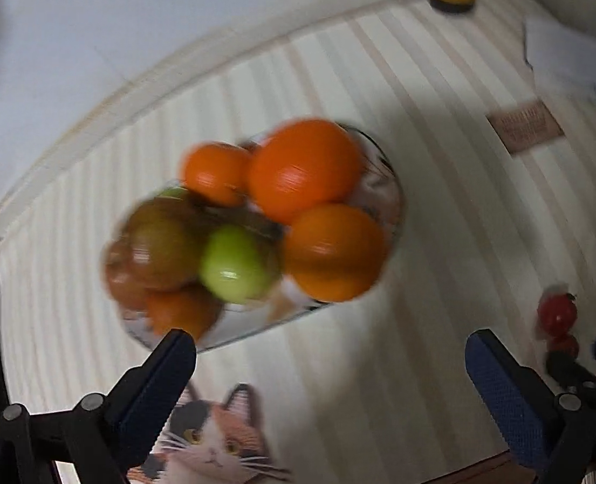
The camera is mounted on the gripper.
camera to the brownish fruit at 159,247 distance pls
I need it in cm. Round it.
19 cm

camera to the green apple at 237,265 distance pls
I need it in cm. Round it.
22 cm

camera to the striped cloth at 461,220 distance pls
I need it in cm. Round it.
24 cm

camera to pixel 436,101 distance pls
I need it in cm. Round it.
27 cm

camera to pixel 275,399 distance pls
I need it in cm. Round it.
24 cm

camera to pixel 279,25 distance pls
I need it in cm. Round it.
33 cm

